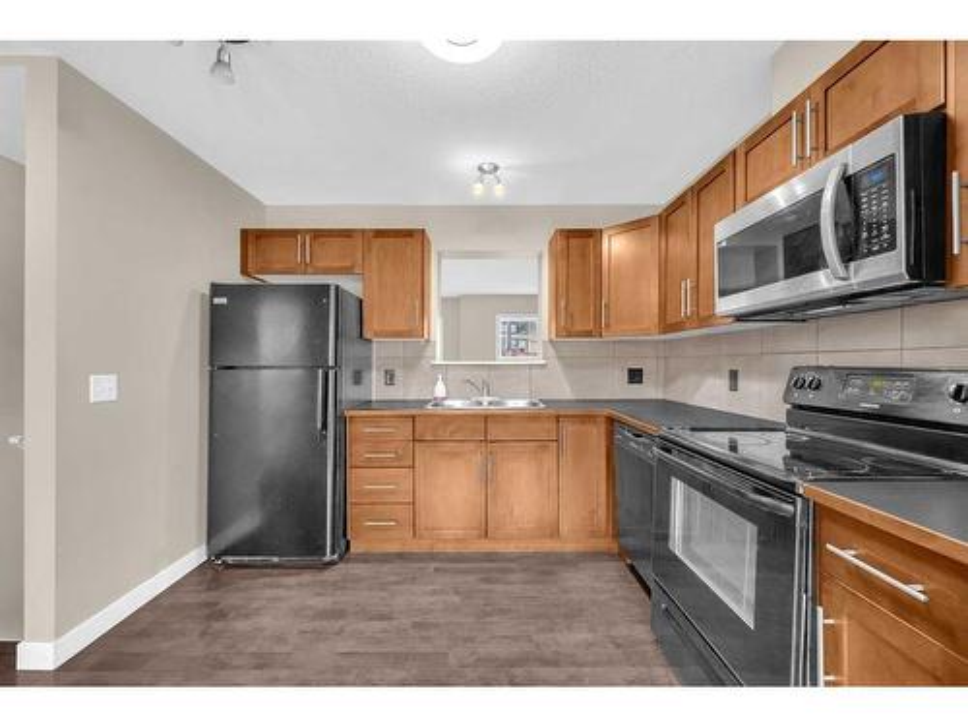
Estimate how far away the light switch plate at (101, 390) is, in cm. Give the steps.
Edges: (88, 388), (119, 388)
True size ~ 13.1 cm
Apparent size = 119 - 88 = 31 px
Focal length ~ 500 px
Distance from the camera = focal length * true size / apparent size = 500 * 13.1 / 31 = 211.3 cm
